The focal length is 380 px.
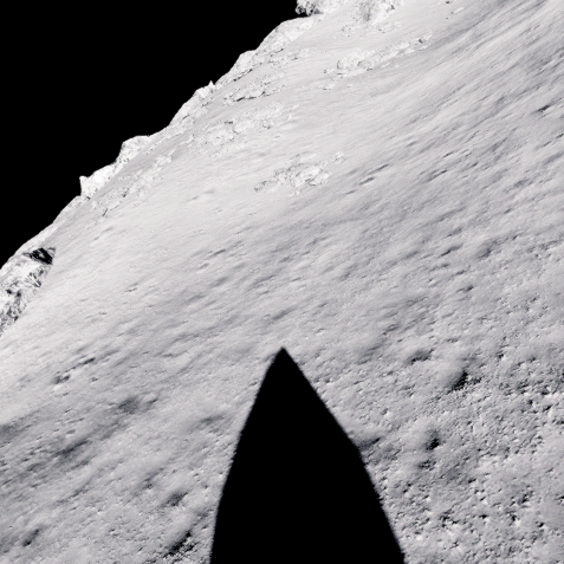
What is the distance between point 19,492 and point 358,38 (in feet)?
174

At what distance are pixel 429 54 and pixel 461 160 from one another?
20.9 metres

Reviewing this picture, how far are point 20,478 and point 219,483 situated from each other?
25.1 feet

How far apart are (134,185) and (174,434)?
27507 millimetres

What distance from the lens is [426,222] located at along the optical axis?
12.3m

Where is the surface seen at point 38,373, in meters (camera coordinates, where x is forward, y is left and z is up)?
(17.77, 11.29, -4.24)

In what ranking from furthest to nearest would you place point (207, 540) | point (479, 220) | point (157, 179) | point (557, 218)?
point (157, 179) → point (479, 220) → point (557, 218) → point (207, 540)

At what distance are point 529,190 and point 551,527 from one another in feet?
30.2

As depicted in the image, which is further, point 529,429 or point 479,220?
point 479,220

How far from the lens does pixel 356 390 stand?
7868 mm

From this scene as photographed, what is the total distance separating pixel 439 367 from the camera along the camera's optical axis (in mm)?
7290

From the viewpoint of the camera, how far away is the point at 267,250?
55.5 ft

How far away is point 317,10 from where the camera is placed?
6690cm

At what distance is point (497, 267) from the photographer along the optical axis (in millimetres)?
8825

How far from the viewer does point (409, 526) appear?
204 inches

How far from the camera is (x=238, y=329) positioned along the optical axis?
12622mm

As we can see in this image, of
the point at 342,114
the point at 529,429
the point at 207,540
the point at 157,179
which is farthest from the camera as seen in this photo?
the point at 157,179

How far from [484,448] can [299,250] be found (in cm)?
1090

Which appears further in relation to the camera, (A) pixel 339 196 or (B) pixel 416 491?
(A) pixel 339 196

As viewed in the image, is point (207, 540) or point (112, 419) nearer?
point (207, 540)

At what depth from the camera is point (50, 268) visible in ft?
94.5

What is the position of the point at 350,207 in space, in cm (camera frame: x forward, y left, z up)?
(1640, -299, 322)

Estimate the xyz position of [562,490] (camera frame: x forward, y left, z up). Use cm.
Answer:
(468, -358, -266)
